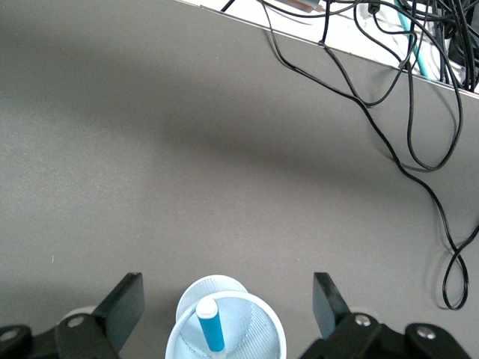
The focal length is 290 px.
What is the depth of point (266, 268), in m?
0.33
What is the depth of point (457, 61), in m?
0.45
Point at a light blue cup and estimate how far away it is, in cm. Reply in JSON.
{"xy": [253, 333], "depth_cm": 28.6}
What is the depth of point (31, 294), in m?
0.28
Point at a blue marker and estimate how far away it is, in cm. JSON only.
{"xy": [206, 308], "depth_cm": 19.5}
